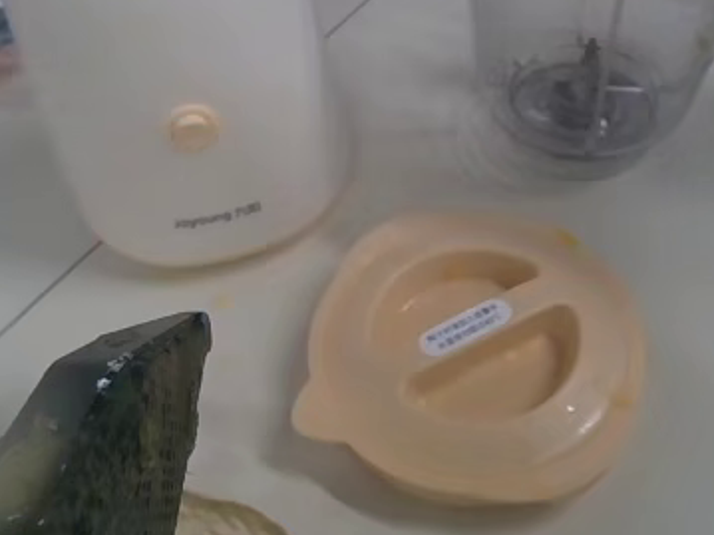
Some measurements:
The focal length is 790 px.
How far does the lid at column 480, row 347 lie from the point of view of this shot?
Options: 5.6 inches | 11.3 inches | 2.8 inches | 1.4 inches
11.3 inches

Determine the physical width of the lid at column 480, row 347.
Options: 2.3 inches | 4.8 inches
4.8 inches

